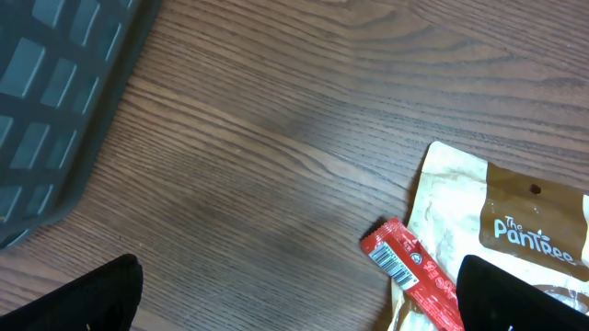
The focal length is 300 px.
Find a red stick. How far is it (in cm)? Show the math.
Position in the image: (410, 270)
Edges: (405, 292), (436, 263)
Size in pixels = sqrt((436 - 405)^2 + (292 - 263)^2) = 42 px
Physical size: about 2.9 cm
Depth = focal length * physical size / size in pixels = 300 * 2.9 / 42 = 20.7 cm
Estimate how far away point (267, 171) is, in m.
0.22
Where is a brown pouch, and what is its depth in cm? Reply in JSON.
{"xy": [515, 221], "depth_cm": 19.9}
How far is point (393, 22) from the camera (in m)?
0.23
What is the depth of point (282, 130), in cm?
22.6
